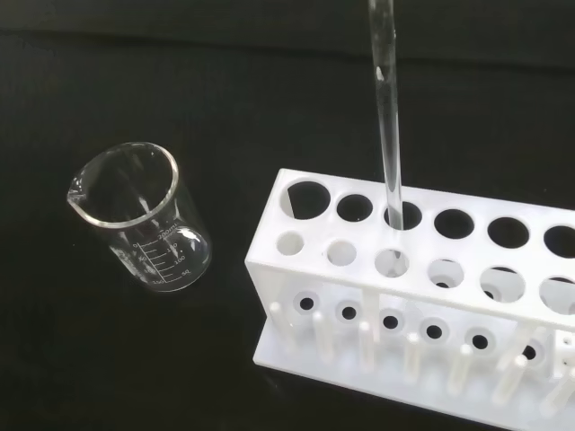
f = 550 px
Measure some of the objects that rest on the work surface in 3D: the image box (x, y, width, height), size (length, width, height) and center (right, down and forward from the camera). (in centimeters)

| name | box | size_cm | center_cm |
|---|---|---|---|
| clear glass beaker | [67, 142, 144, 150] | [7.1, 6.5, 9.6] | [-9.7, 0.5, 38.9] |

